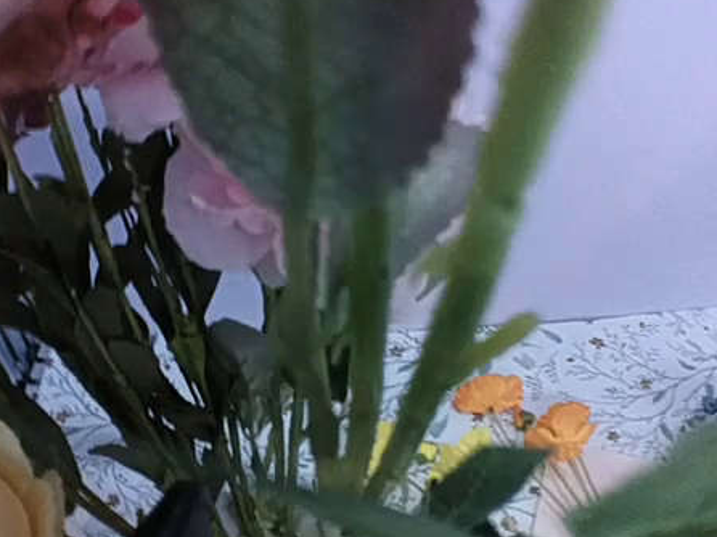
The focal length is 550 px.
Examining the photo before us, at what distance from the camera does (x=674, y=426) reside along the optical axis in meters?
0.508

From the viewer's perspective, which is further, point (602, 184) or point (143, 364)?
point (602, 184)

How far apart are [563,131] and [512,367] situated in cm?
25.1

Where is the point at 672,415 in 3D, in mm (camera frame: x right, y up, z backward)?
(343, -163, -519)

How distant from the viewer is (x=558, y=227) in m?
0.517

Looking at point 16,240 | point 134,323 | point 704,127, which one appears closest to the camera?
point 16,240

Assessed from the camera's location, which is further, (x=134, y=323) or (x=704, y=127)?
(x=704, y=127)

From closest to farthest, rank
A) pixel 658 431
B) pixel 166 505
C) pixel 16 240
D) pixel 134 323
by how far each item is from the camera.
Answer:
1. pixel 166 505
2. pixel 16 240
3. pixel 134 323
4. pixel 658 431

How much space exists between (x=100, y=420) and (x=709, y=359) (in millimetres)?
684

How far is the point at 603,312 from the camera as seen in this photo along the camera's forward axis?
619mm

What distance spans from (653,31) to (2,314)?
47.6cm

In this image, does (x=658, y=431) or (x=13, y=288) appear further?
(x=658, y=431)

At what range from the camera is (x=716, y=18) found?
1.230ft

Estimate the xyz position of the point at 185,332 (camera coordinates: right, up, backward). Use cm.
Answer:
(-4.5, -1.7, -13.7)

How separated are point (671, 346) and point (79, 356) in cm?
65.4

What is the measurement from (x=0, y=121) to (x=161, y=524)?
0.272ft

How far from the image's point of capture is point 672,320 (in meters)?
0.627

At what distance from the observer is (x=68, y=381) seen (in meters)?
0.489

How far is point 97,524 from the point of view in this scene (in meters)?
0.386

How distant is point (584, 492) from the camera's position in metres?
0.450

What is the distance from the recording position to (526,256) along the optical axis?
538 millimetres

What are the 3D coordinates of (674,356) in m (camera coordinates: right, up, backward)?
(0.380, -0.110, -0.582)
